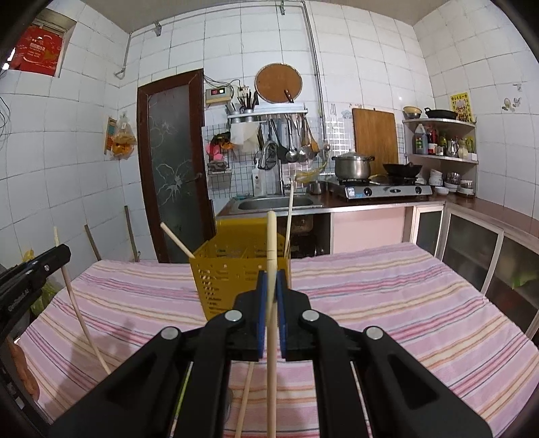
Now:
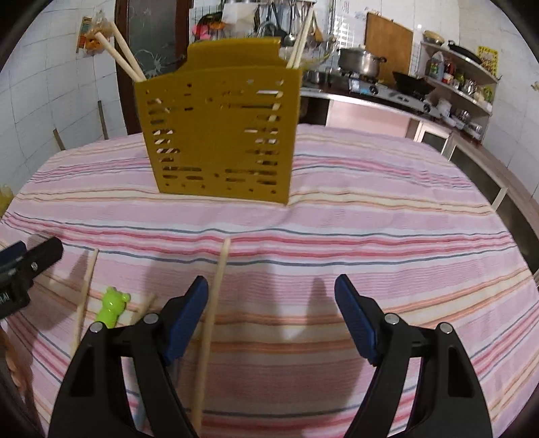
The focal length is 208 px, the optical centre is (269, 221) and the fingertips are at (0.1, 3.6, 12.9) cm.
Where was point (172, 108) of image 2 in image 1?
[214, 277]
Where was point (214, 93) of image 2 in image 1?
[240, 272]
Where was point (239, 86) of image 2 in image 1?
[254, 269]
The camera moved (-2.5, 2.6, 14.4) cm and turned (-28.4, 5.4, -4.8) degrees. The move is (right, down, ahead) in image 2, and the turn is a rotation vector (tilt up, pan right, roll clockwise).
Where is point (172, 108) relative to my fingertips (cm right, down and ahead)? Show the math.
In image 1: (214, 277)
Lens distortion: too large to triangulate
Depth by eye ≈ 14.8 cm
Right of the camera ≈ -8.6 cm
Down from the camera ≈ -9.8 cm
From the fingertips = (right, down, depth) - fingertips = (-8.6, -9.8, 14.8) - (0.1, 3.6, 12.9) = (-8.7, -13.4, 1.9) cm
Would the fingertips close on that exact spot? no
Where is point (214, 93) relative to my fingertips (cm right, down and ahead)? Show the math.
In image 1: (240, 272)
Lens distortion: too large to triangulate
Depth by eye ≈ 14.0 cm
Right of the camera ≈ -4.4 cm
Down from the camera ≈ -10.2 cm
From the fingertips = (right, down, depth) - fingertips = (-4.4, -10.2, 14.0) - (0.1, 3.6, 12.9) = (-4.5, -13.8, 1.1) cm
Would the fingertips close on that exact spot? no
